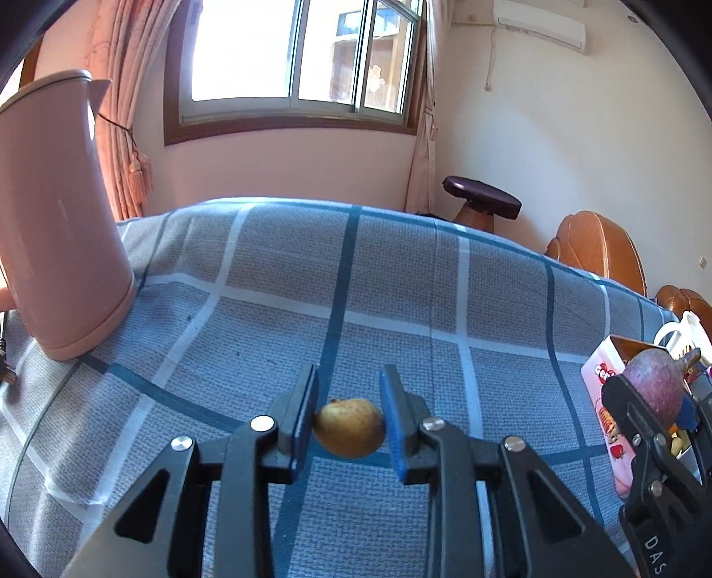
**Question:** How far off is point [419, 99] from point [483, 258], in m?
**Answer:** 2.119

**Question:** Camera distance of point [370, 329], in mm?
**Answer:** 205

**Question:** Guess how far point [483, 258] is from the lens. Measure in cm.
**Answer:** 22.8

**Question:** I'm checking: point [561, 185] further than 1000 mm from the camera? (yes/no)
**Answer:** Yes.

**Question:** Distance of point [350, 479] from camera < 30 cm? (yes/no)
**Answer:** Yes.

